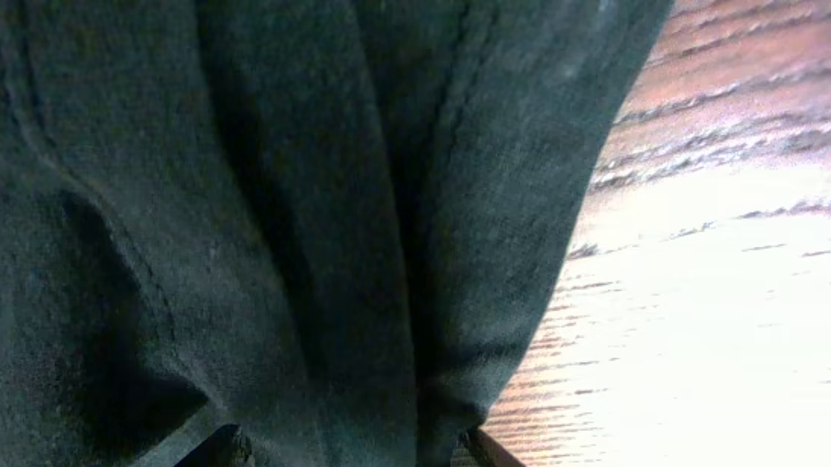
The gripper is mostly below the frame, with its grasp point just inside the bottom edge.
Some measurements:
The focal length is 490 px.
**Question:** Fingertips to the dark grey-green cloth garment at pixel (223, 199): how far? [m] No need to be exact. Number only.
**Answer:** 0.06

